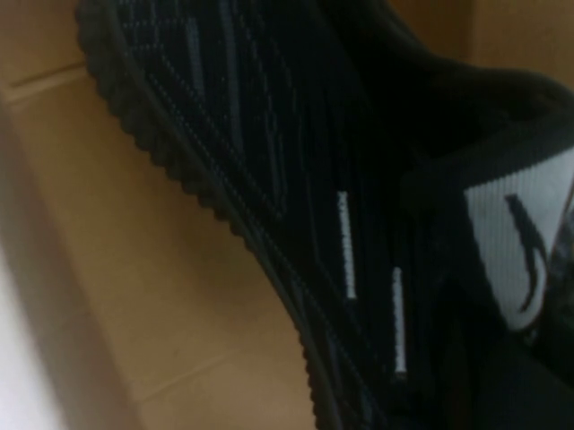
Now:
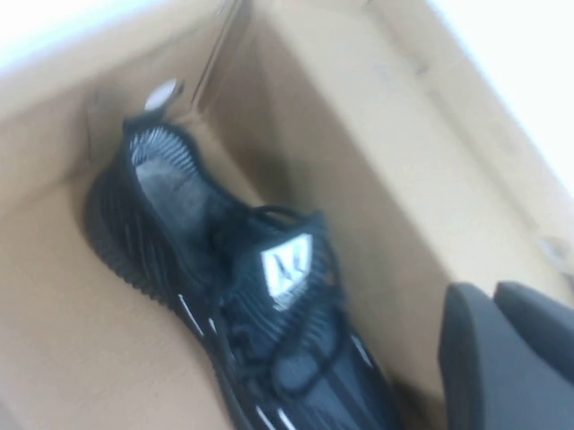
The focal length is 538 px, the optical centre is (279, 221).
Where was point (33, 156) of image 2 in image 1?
out of view
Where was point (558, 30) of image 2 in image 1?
out of view
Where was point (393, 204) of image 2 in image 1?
out of view
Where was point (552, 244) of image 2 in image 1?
out of view
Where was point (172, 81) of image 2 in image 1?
out of view
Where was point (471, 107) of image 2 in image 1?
out of view
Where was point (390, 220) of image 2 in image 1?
out of view
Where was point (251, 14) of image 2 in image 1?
out of view
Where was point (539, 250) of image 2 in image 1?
out of view
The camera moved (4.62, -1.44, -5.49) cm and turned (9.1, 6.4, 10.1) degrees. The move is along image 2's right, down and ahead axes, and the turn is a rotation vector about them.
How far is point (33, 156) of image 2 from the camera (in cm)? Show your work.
Same point in image 1: out of view, so can't triangulate
Depth by eye: about 27.4 cm
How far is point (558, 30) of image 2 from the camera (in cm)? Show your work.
Same point in image 1: out of view, so can't triangulate
Depth by eye: about 39.2 cm
